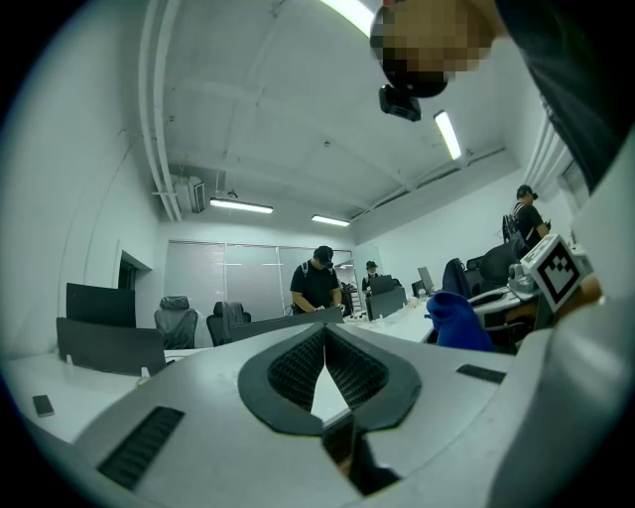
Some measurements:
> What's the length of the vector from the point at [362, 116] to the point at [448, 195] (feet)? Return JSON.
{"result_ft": 8.8}
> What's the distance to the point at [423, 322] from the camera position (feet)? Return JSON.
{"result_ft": 3.1}
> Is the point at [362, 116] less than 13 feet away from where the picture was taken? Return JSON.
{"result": true}
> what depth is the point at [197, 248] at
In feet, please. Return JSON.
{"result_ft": 7.9}
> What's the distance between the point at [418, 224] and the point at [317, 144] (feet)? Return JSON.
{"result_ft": 9.8}
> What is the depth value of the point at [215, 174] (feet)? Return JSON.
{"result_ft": 7.7}
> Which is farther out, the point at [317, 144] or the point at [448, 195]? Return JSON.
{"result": "point at [448, 195]"}
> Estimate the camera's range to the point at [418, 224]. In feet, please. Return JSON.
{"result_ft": 10.9}
